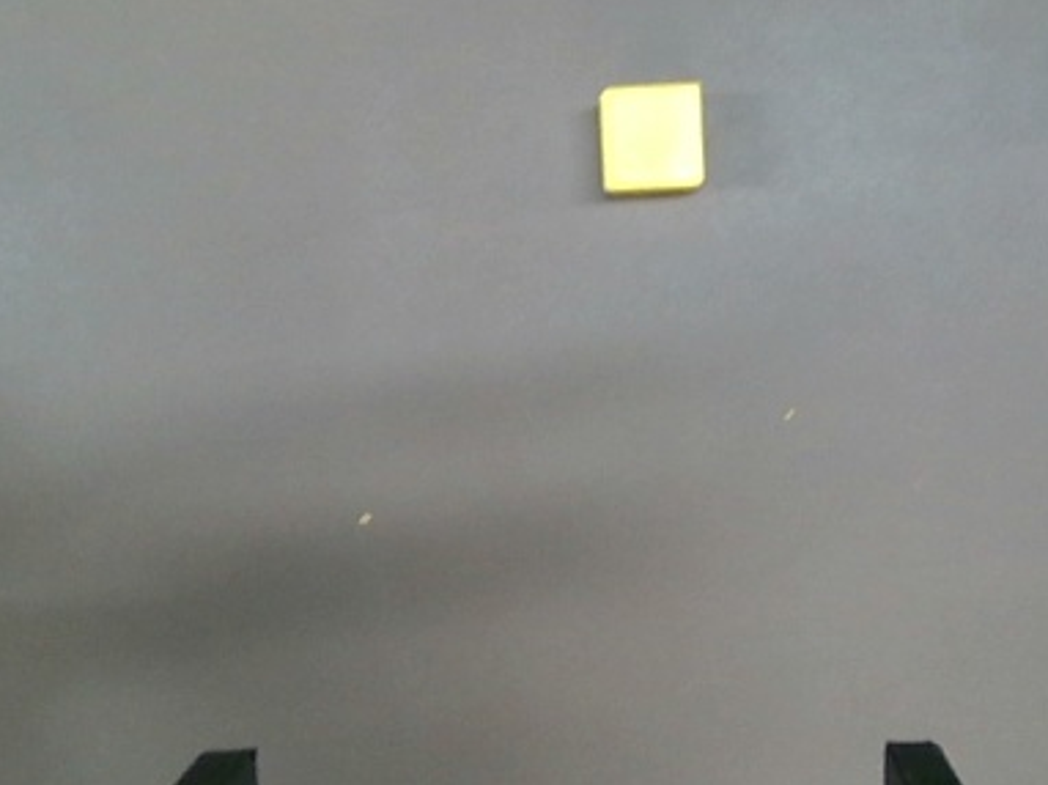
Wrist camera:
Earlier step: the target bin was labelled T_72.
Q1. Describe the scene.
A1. A yellow block with a square top sits on a plain grey surface, toward the upper right. Two tiny pale specks lie on the surface, and soft shadows fall across it. The dark tips of a gripper show at the bottom edge.

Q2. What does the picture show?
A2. A gripper's view of a grey surface with a single yellow block and a couple of tiny pale specks on it.

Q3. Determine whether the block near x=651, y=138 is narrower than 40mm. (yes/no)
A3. No.

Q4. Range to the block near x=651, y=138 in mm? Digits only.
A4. 518

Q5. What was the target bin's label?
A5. T_72

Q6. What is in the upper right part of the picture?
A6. It is a yellow block.

